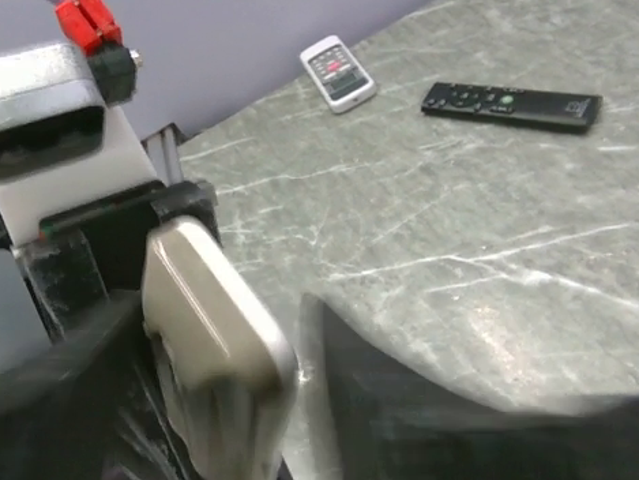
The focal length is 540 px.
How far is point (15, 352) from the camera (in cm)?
62.5
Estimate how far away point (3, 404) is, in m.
0.07
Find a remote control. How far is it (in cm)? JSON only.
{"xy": [555, 112], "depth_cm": 46.0}
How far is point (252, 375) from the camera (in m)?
0.11
